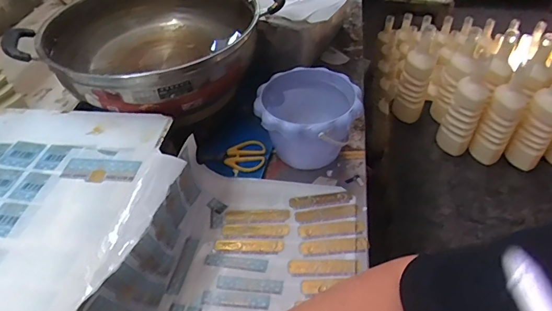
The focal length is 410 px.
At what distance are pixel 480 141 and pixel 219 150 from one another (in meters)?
0.639

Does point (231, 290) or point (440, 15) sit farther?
point (440, 15)

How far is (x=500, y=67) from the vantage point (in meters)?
1.100

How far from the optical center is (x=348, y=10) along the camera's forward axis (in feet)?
3.396

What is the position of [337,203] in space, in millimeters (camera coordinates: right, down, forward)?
(92, 72, 608)

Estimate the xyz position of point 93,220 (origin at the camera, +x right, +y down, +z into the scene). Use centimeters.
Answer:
(-19.9, 7.0, 44.7)

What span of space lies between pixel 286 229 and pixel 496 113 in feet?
2.063

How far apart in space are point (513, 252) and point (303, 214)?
346 mm

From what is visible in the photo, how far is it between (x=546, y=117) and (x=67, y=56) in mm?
964

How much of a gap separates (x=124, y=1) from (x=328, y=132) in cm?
44.8

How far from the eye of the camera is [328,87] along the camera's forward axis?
2.169 ft

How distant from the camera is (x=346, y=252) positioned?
545mm

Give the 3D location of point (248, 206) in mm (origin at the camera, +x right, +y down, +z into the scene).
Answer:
(-42, 77, 616)

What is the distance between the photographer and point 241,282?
523 mm

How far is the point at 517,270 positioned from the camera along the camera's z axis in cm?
25.8

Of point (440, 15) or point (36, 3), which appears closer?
point (36, 3)

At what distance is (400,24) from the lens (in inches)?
67.94

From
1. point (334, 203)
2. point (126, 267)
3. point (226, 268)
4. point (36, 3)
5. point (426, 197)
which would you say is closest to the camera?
point (126, 267)

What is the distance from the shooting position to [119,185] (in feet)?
1.564

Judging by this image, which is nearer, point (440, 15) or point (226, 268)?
point (226, 268)

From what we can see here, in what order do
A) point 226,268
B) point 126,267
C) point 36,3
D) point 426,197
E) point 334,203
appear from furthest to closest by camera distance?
point 36,3, point 426,197, point 334,203, point 226,268, point 126,267

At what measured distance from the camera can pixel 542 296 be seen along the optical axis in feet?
0.801

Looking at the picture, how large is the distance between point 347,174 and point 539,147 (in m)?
0.581
